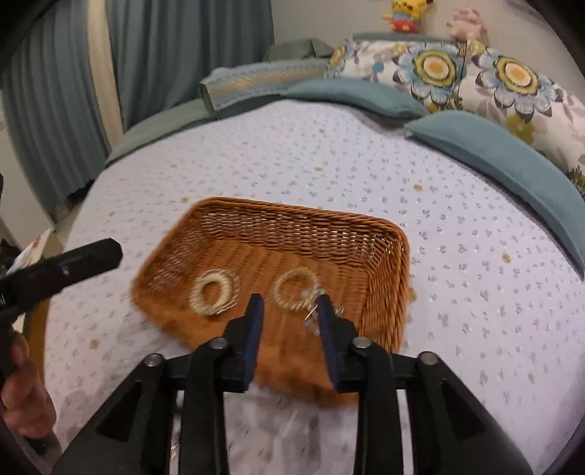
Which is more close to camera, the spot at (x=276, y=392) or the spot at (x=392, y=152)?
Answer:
the spot at (x=276, y=392)
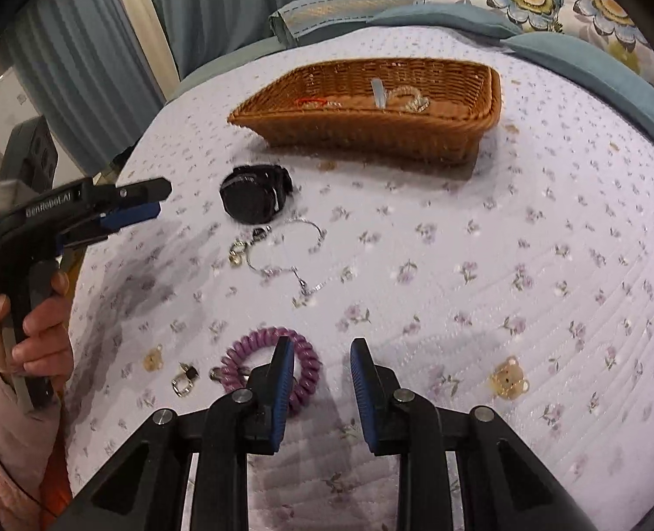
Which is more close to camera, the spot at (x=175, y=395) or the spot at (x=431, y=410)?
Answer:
the spot at (x=431, y=410)
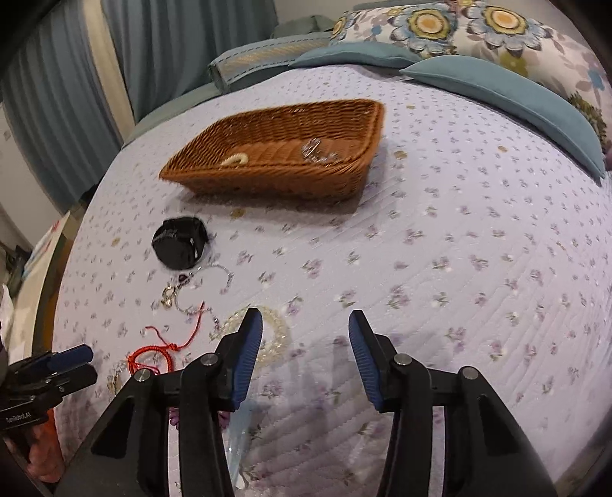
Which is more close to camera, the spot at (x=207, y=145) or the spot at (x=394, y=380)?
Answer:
the spot at (x=394, y=380)
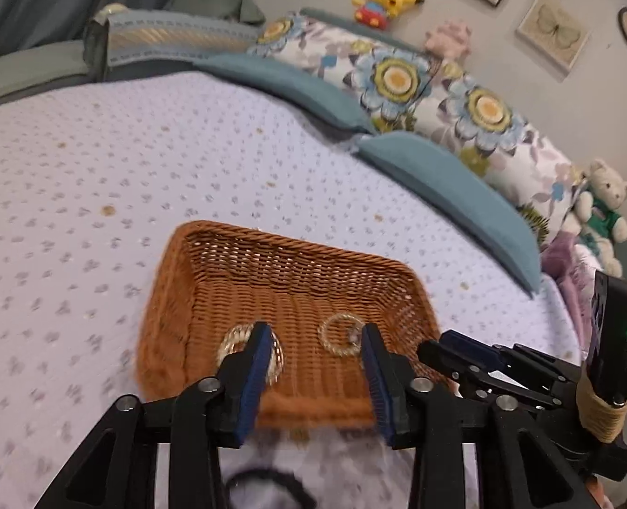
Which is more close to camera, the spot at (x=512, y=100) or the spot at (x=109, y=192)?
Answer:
the spot at (x=109, y=192)
